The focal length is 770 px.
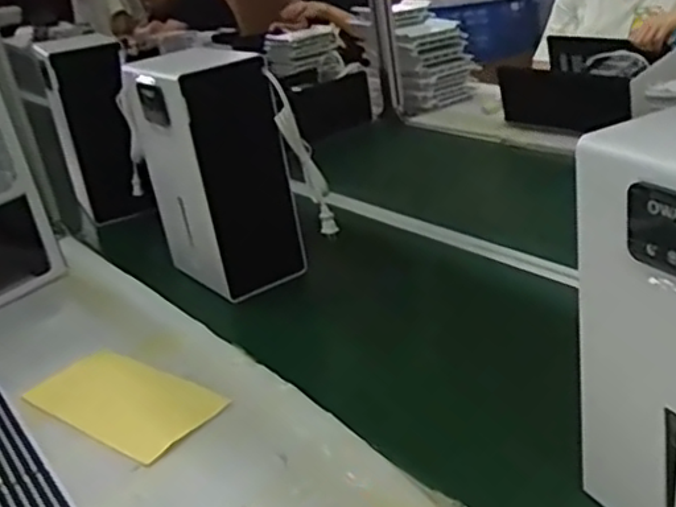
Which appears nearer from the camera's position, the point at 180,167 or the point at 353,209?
the point at 180,167

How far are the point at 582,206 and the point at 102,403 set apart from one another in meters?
0.66

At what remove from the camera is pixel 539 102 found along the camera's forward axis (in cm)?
178.6

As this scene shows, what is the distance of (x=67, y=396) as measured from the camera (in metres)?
0.99

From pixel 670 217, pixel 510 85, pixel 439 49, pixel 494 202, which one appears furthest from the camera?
pixel 439 49

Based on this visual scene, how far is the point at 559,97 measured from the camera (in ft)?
5.71

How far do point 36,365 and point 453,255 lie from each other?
0.73 m

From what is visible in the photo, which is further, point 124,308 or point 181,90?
point 124,308

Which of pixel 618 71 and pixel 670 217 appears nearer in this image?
pixel 670 217

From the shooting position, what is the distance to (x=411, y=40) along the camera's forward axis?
2.01 metres

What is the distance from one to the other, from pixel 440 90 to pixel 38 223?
1.10m

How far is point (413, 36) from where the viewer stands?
2013 mm

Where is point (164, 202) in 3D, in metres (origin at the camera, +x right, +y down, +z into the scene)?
(-0.284, -0.084, 1.304)

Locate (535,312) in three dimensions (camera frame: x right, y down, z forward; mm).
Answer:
(397, 118, 1525)

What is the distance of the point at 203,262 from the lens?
4.021ft

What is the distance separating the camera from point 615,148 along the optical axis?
564 mm

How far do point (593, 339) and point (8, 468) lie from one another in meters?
0.67

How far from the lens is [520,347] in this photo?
5.083ft

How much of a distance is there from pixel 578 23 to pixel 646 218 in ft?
5.27

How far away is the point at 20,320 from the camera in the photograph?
4.089 ft

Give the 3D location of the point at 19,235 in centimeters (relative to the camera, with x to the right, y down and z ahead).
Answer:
(-53.1, -3.0, 134.2)

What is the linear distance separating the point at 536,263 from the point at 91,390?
659mm

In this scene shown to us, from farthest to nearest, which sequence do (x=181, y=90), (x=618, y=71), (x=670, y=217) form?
(x=618, y=71) > (x=181, y=90) > (x=670, y=217)
